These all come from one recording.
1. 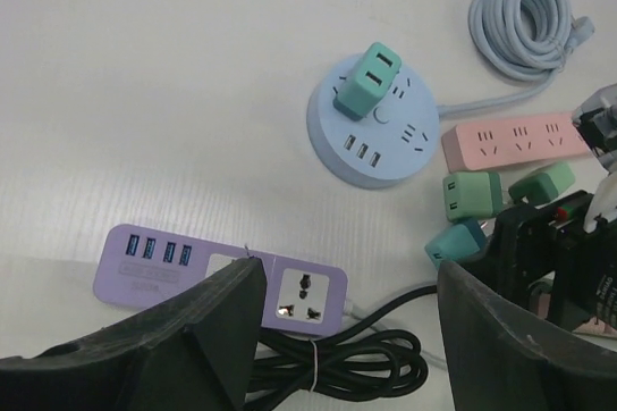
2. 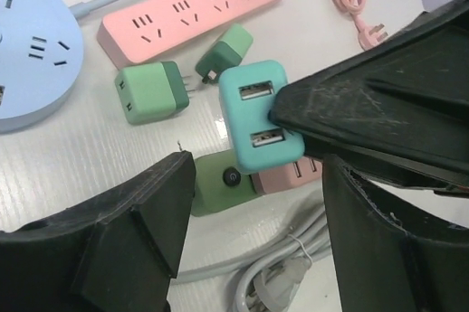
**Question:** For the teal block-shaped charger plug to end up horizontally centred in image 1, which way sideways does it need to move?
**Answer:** Left

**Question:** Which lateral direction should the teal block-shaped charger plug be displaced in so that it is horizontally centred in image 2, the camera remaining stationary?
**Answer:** Right

